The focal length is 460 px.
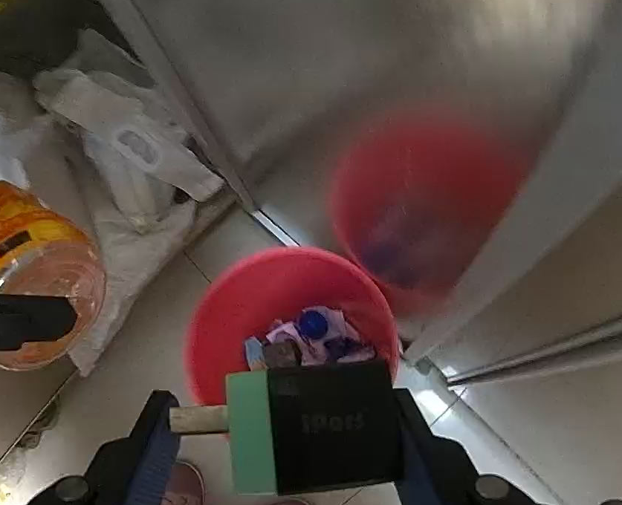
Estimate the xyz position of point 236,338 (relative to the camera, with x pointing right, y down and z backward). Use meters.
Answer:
(-0.085, 0.099, -0.512)

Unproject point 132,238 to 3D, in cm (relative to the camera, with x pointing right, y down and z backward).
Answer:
(-22.8, -2.1, -55.1)

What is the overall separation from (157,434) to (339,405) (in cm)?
4.2

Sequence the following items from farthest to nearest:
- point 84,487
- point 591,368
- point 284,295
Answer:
point 284,295
point 591,368
point 84,487

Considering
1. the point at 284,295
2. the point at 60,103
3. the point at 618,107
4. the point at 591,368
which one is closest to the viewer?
the point at 618,107

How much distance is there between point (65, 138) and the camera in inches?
17.36

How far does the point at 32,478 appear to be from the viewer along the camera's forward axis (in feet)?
2.003

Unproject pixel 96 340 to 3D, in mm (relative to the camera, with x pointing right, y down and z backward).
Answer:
(-285, 115, -550)

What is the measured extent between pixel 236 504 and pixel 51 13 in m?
0.685

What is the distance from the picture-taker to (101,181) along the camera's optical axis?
0.506m

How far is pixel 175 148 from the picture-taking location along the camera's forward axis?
0.494 m

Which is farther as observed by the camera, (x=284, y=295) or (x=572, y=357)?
(x=284, y=295)

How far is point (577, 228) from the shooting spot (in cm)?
14.3

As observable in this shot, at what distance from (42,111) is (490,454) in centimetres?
72.1

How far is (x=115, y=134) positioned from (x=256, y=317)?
0.268 metres

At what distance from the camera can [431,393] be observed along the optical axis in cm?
60.9

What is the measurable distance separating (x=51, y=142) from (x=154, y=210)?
0.167 m

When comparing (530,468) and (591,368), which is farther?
(530,468)

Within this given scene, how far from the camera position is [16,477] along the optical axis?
60.5 cm

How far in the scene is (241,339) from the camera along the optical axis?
521 mm

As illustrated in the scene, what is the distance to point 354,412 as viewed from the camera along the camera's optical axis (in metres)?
0.093

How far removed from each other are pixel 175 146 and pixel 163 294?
0.921 feet

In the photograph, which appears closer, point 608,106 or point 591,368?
point 608,106
